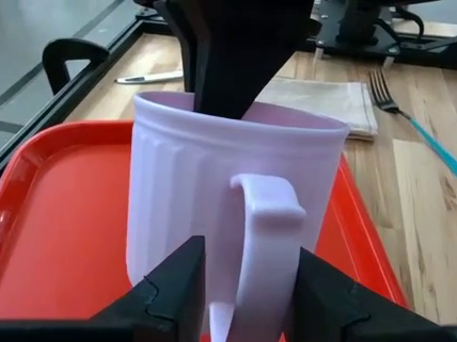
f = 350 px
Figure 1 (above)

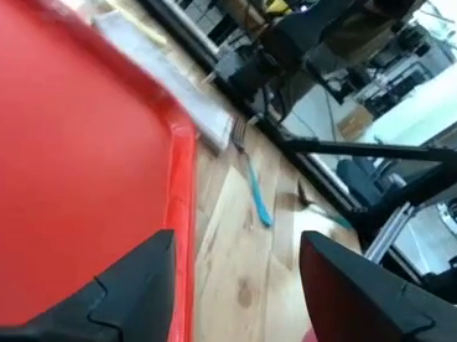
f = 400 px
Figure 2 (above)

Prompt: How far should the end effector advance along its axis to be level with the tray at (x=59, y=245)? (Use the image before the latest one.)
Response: 191mm.

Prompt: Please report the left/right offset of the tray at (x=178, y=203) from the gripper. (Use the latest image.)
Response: 38mm left.

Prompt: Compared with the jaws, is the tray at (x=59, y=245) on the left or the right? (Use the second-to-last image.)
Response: Left.

